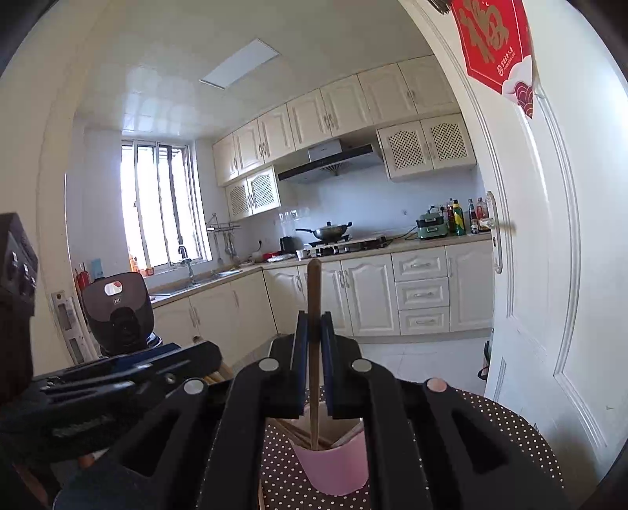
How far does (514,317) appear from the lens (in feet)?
1.616

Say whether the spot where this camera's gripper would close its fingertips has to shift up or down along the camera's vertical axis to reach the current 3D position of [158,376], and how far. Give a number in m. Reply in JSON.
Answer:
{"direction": "down", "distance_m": 0.019}

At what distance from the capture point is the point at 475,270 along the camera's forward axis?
1.407 meters

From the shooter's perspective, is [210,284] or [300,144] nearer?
[210,284]

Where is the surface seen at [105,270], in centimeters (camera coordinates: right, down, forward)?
(-163.9, 10.3, 140.8)

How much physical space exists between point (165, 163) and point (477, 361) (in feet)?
10.551

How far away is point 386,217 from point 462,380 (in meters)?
1.519

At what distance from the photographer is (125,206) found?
5.557ft

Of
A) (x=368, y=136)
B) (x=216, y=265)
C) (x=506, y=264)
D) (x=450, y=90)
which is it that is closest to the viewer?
(x=506, y=264)

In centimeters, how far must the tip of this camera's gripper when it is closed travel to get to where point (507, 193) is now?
64.5

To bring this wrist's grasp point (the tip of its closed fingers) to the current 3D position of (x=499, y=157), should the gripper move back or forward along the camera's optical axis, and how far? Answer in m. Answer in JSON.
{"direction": "forward", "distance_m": 0.327}

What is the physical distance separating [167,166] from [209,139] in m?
0.624

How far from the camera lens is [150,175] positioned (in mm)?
1931

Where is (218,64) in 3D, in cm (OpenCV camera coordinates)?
(-67.0, -136.8, 121.7)

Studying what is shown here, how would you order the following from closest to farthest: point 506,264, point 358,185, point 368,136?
point 506,264, point 368,136, point 358,185

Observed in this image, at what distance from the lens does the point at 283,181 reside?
2.366 metres

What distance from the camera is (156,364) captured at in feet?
0.299

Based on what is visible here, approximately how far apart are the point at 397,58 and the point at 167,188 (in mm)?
2480

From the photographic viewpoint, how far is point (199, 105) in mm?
1686

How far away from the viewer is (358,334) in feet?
6.346

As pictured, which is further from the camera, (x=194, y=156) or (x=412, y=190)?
(x=194, y=156)

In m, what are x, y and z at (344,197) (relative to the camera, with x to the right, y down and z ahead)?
(0.308, -0.573, 2.286)

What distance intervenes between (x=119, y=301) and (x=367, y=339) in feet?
5.789

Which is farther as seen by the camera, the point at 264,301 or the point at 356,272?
the point at 264,301

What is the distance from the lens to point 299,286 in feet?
6.923

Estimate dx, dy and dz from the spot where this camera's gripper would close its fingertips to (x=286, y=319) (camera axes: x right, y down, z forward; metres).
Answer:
(-0.247, 0.547, 2.121)

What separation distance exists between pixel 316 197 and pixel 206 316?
1536mm
